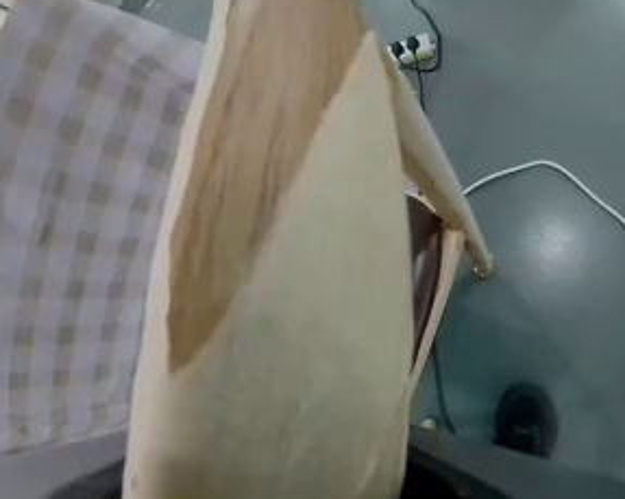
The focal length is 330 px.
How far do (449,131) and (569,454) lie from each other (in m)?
0.702

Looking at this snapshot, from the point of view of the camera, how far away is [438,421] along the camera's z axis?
604mm

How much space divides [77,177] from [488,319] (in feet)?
2.382

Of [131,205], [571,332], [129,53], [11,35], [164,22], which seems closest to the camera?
[11,35]

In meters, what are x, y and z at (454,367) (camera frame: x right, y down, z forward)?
(0.286, 0.233, 0.615)

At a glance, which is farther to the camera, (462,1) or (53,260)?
(462,1)

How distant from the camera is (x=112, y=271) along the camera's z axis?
42.9cm

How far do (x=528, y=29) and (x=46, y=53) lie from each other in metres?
0.935

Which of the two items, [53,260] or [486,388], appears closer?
[53,260]

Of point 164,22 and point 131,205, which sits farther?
point 164,22

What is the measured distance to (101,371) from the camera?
1.445 ft

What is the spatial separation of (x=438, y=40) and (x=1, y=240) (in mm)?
986

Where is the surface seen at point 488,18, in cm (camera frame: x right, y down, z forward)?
(44.8, -57.7, 68.3)

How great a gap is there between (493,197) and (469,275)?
6.64 inches

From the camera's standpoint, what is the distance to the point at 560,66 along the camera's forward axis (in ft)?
1.909

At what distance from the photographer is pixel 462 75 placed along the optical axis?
70.3cm

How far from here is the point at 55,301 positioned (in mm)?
369

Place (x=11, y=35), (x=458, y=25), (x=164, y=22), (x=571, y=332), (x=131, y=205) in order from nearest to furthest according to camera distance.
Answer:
(x=11, y=35) < (x=131, y=205) < (x=571, y=332) < (x=458, y=25) < (x=164, y=22)

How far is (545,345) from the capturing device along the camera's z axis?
534 millimetres

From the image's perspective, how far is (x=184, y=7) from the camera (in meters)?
1.626

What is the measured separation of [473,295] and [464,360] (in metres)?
0.131

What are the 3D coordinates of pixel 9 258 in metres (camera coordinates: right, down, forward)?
(-0.371, 0.009, 0.312)

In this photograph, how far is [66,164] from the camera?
13.55 inches
